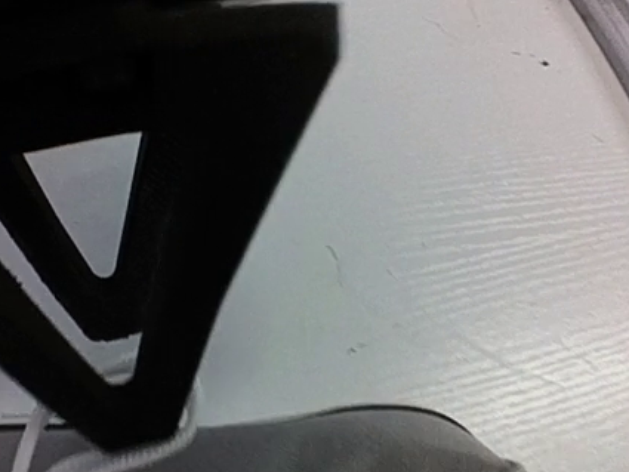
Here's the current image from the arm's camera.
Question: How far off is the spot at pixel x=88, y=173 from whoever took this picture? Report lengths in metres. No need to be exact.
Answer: 0.21 m

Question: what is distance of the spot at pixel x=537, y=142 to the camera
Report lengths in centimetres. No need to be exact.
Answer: 19 cm

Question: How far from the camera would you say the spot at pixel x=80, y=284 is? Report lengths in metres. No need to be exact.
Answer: 0.11 m

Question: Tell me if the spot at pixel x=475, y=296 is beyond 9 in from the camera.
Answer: no

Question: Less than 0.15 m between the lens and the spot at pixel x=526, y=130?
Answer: no

